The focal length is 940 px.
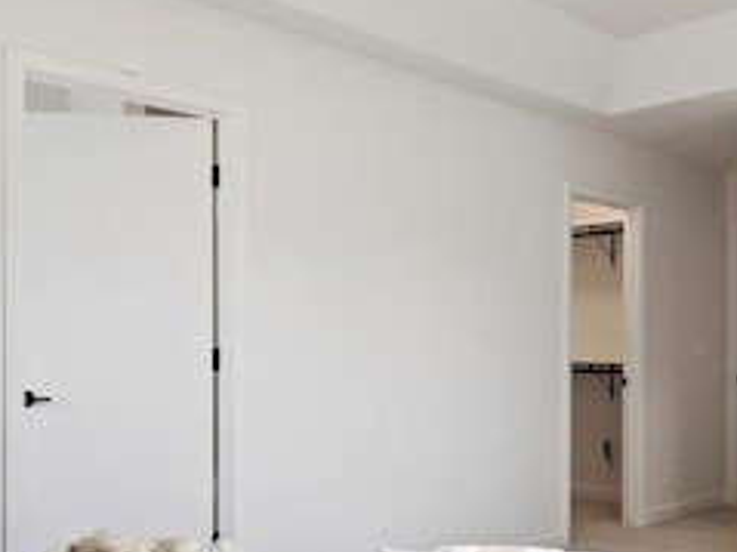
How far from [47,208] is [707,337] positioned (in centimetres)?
432

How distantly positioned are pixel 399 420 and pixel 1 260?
1.83 m

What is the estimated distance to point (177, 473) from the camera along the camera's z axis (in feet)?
12.3

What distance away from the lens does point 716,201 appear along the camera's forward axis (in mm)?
6276

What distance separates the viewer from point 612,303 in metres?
7.02

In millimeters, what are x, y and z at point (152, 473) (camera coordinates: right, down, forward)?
(-798, 761, 3703)

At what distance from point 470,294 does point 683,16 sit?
5.78ft

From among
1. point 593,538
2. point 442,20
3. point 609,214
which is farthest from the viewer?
point 609,214

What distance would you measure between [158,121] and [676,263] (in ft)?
11.5

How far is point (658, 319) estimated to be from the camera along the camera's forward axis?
5.73m

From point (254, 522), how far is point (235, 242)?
3.69 ft

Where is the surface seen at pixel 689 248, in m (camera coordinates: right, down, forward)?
(2.14, -0.18, 6.01)

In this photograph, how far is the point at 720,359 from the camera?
6.24 meters

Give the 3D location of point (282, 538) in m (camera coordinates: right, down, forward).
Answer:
(-0.34, 1.09, 3.90)

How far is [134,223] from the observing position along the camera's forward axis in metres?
3.76

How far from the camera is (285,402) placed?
3.97 m

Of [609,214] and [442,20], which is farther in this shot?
[609,214]

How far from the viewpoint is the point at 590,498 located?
21.9 feet

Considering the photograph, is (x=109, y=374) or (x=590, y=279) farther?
(x=590, y=279)

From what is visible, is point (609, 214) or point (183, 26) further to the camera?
point (609, 214)

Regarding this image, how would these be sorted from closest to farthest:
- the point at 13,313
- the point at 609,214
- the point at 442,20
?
the point at 13,313 < the point at 442,20 < the point at 609,214

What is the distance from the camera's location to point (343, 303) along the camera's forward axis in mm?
4190

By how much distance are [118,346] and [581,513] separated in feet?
11.5
